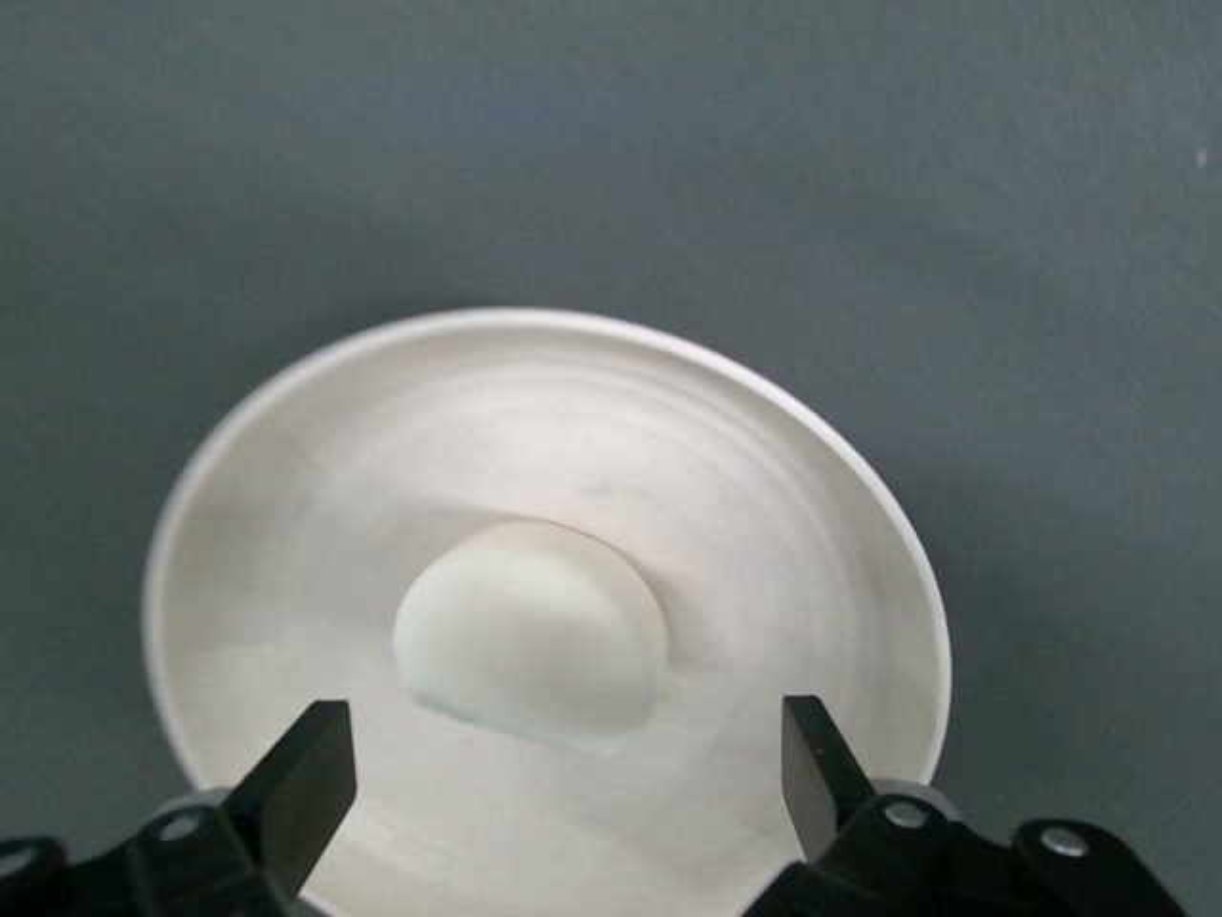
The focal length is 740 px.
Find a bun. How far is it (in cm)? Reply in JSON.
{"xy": [531, 637], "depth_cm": 18.8}
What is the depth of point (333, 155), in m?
0.171
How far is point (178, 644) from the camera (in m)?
0.187
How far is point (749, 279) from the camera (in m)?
0.174
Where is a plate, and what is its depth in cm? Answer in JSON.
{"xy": [802, 497], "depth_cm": 17.9}
